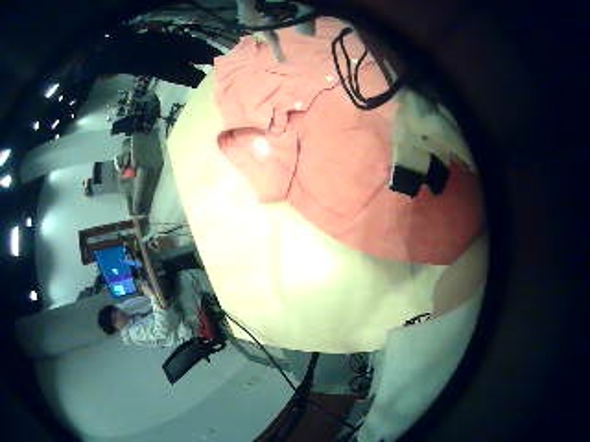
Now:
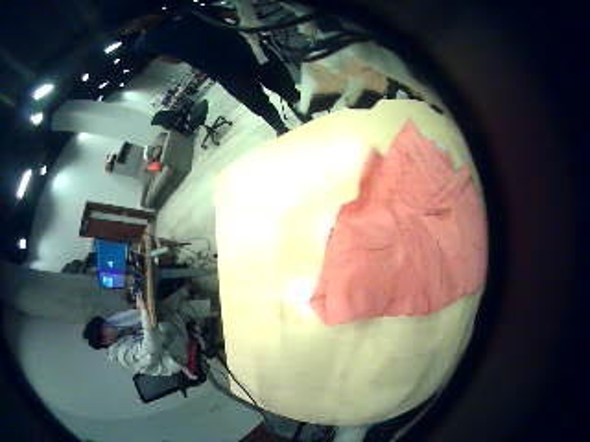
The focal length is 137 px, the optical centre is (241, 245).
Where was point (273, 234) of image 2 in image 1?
[207, 150]
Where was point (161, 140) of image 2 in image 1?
[127, 147]
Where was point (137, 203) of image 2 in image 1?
[126, 214]
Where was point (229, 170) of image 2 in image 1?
[173, 130]
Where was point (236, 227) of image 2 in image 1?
[185, 165]
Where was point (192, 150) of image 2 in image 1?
[159, 144]
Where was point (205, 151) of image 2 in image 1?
[170, 140]
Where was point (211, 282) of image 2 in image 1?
hidden
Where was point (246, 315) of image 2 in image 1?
[211, 234]
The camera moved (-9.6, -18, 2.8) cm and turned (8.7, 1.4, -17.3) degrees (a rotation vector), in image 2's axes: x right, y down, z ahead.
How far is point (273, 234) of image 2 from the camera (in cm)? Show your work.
Same point in image 1: (207, 150)
Lens distortion: too large to triangulate
Depth ~ 29.5 cm
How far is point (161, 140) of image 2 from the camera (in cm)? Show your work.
Same point in image 1: (127, 147)
Lens distortion: too large to triangulate
Depth ~ 263.9 cm
